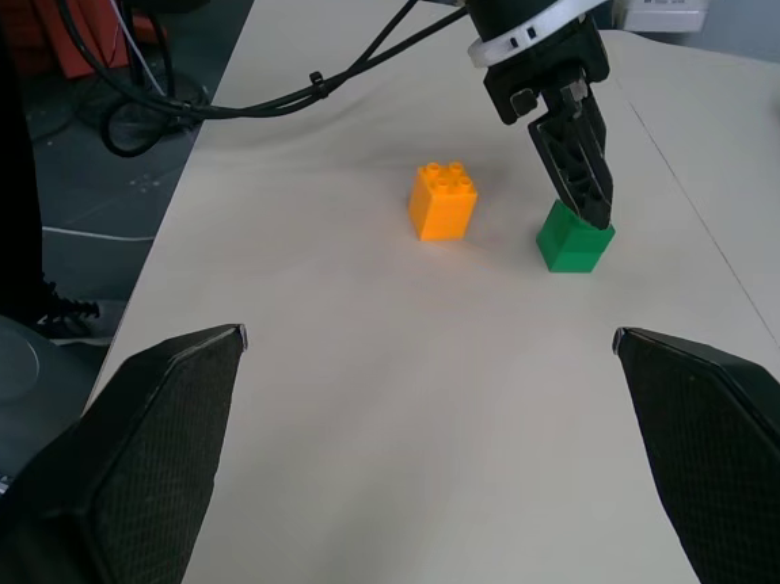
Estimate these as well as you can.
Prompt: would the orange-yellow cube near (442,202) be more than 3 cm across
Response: yes

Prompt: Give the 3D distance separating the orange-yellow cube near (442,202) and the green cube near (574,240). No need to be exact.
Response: 9 cm

